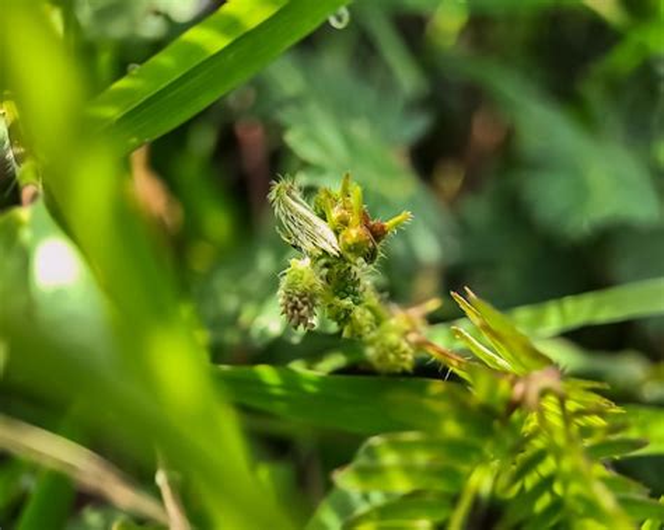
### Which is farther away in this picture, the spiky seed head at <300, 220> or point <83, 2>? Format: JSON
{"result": "point <83, 2>"}

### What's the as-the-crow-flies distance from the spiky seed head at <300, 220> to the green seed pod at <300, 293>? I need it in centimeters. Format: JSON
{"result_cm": 1.0}

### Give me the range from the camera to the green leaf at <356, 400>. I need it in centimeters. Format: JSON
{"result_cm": 21.4}

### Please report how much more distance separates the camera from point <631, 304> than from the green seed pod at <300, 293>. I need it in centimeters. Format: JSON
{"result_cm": 6.1}

